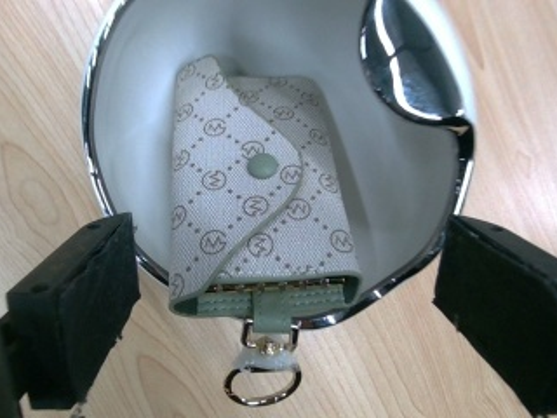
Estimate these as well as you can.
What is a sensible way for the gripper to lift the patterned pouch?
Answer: Gently pinch it by its sides
Is the spot at [134, 357] or is the spot at [232, 305] the farther one from the camera?
Answer: the spot at [134, 357]
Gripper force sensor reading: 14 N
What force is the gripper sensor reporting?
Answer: 14 N
I want to know how far the spot at [272, 204] is from the camera.
Answer: 12.4 centimetres
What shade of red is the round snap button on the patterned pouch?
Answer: It's green, not red
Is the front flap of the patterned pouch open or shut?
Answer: Shut
Depth-wise, which is further back, the spot at [77, 359] or the spot at [305, 354]?
Answer: the spot at [305, 354]
The key pouch @ [260, 194] vs the white bowl @ [138, 114], which is nearer the lens?
Answer: the key pouch
